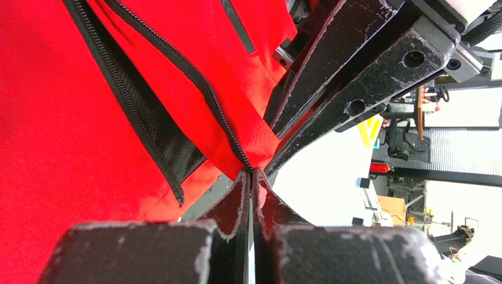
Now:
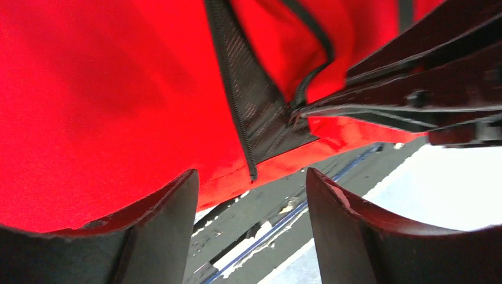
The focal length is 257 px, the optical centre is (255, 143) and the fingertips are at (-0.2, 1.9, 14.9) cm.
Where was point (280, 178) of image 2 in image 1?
[204, 193]
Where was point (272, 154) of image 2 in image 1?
[189, 172]
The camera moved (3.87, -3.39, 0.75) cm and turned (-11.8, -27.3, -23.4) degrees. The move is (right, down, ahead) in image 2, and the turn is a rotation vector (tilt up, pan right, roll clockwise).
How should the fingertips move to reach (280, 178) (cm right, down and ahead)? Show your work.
In image 1: (204, 193)
Lens distortion: small
With the camera's turn undone = (204, 193) rotated by (11.8, 27.3, 23.4) degrees = (321, 141)
Shift in x = 321 - 280 = 41 px
Pixels from centre = 321 - 255 = 66 px
Depth = (focal length · move right - pixels from centre · move ahead) / shift = (257 · 3.87 - 66 · 0.75) / 41 = (994.59 - 49.5) / 41 = 945.09 / 41 = 23.1 cm
Right of the camera = (x - centre x) · depth / focal length = (280 - 255) · 23.1 / 257 = 2.2 cm
Down from the camera = (y - centre y) · depth / focal length = (178 - 143) · 23.1 / 257 = 3.1 cm
Offset = (right, down, depth) - fingertips = (2.2, 3.1, 23.1) - (-0.2, 1.9, 14.9) = (2.4, 1.2, 8.2) cm
If I closed now, would that point be between the fingertips? no
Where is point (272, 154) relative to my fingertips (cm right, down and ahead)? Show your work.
In image 1: (189, 172)
Lens distortion: small
With the camera's turn undone = (189, 172) rotated by (11.8, 27.3, 23.4) degrees = (316, 116)
Shift in x = 316 - 272 = 44 px
Pixels from centre = 316 - 255 = 61 px
Depth = (focal length · move right - pixels from centre · move ahead) / shift = (257 · 3.87 - 61 · 0.75) / 44 = (994.59 - 45.75) / 44 = 948.84 / 44 = 21.6 cm
Right of the camera = (x - centre x) · depth / focal length = (272 - 255) · 21.6 / 257 = 1.4 cm
Down from the camera = (y - centre y) · depth / focal length = (154 - 143) · 21.6 / 257 = 0.9 cm
Offset = (right, down, depth) - fingertips = (1.4, 0.9, 21.6) - (-0.2, 1.9, 14.9) = (1.6, -1.0, 6.7) cm
If I closed now, would that point be between the fingertips? no
